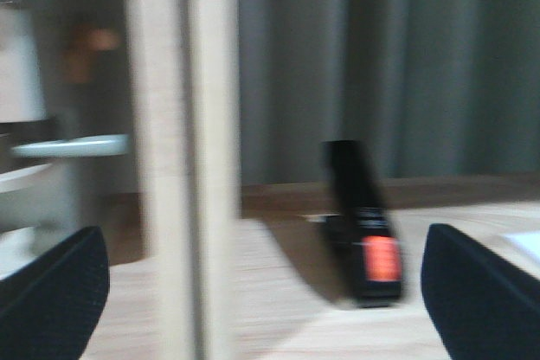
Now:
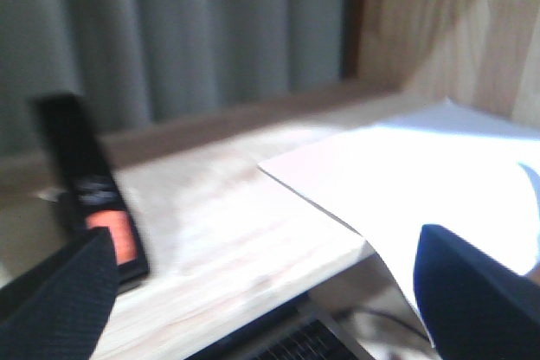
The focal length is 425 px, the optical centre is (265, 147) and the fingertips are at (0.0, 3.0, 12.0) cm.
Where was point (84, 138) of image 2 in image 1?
[360, 177]
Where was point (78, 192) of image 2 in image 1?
[355, 216]
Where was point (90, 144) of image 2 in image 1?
[363, 182]
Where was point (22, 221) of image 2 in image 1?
[295, 232]
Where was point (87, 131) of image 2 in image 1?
[363, 172]
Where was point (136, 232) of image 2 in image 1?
[401, 259]
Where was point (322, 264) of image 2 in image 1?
out of view
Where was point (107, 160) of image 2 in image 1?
[378, 197]
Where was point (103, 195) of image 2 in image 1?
[375, 222]
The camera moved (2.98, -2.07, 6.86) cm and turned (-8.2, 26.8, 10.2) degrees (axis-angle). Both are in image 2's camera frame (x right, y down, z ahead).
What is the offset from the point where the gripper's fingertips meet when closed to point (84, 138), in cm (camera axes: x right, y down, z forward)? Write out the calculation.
Match in image 1: (360, 177)
Lens distortion: small
Without the rotation = (360, 177) rotated by (8.2, -26.8, -10.2) degrees = (156, 116)
Shift in x = 156 - 84 = 72 px
Pixels from centre = 156 - 265 = -109 px
Depth = (focal length × move right - pixels from centre × move ahead) / shift = (425 × 2.98 - (-109) × 6.86) / 72 = (1266.5 - (-747.74)) / 72 = 2014.24 / 72 = 28.0 cm
Right of the camera = (x - centre x) × depth / focal length = (84 - 265) × 28.0 / 425 = -11.9 cm
Down from the camera = (y - centre y) × depth / focal length = (138 - 147) × 28.0 / 425 = -0.6 cm
Offset = (right, down, depth) - fingertips = (-11.9, -0.6, 28.0) - (0.0, 3.0, 12.0) = (-11.9, -3.6, 16.0) cm
Between the fingers? no
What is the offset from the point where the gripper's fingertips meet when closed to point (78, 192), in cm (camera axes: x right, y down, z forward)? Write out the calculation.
Match in image 1: (355, 216)
Lens distortion: small
Without the rotation = (355, 216) rotated by (8.2, -26.8, -10.2) degrees = (159, 155)
Shift in x = 159 - 78 = 81 px
Pixels from centre = 159 - 265 = -106 px
Depth = (focal length × move right - pixels from centre × move ahead) / shift = (425 × 2.98 - (-106) × 6.86) / 81 = (1266.5 - (-727.16)) / 81 = 1993.66 / 81 = 24.6 cm
Right of the camera = (x - centre x) × depth / focal length = (78 - 265) × 24.6 / 425 = -10.8 cm
Down from the camera = (y - centre y) × depth / focal length = (192 - 147) × 24.6 / 425 = 2.6 cm
Offset = (right, down, depth) - fingertips = (-10.8, 2.6, 24.6) - (0.0, 3.0, 12.0) = (-10.8, -0.4, 12.6) cm
Between the fingers? no
